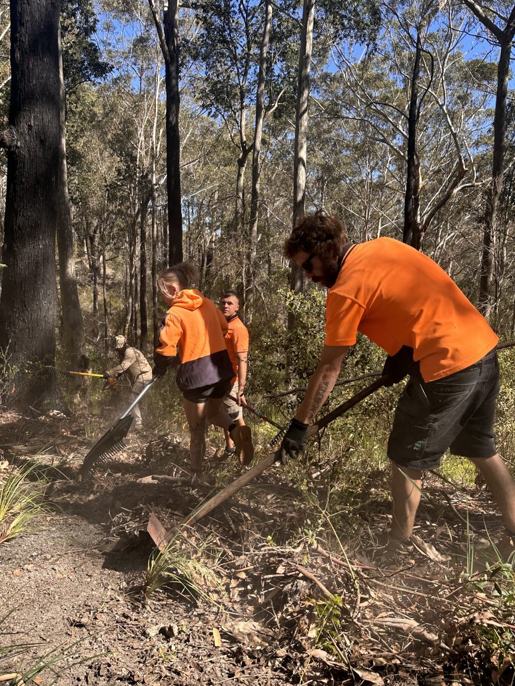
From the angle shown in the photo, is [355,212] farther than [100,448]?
Yes

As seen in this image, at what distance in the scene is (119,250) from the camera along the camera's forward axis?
3583 cm

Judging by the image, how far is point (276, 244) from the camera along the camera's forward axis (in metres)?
24.7

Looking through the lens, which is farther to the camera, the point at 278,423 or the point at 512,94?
the point at 512,94

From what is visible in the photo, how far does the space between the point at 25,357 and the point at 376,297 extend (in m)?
4.42

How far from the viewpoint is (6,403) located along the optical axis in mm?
5395

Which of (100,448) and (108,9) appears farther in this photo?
(108,9)

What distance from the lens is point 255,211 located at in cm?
1673

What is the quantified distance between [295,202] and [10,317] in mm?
8387

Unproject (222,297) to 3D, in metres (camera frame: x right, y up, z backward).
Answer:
(-0.33, 0.43, -5.20)

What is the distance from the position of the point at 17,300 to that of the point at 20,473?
2.71 meters

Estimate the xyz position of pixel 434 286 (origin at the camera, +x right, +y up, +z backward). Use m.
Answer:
(0.79, 0.25, -2.50)

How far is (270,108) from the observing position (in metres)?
22.1

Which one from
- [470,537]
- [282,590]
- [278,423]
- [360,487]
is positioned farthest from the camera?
[278,423]

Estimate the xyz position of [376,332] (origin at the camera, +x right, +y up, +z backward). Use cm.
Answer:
(56, 5, -261)

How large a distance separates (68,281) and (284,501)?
27.5 feet

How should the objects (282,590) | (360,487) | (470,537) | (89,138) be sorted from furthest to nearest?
(89,138), (360,487), (470,537), (282,590)

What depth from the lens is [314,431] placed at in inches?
110

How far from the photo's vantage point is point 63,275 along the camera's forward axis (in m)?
11.0

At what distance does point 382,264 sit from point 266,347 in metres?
2.36

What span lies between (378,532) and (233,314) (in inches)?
97.5

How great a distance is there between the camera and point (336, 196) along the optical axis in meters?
34.1

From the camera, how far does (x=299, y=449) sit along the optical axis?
8.71 ft
